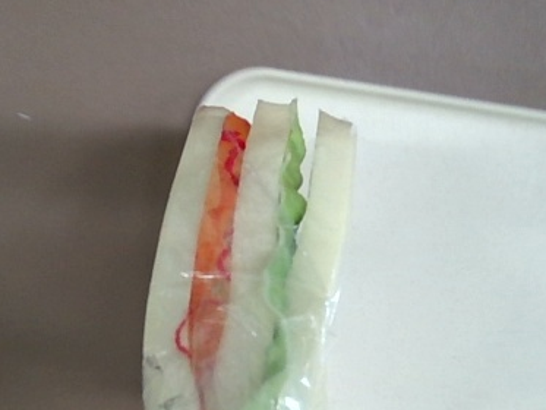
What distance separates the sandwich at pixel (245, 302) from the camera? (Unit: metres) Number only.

0.133

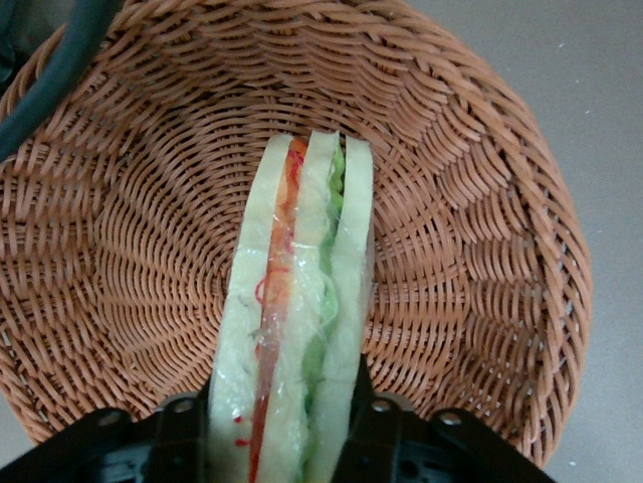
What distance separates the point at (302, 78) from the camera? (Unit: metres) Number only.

0.182

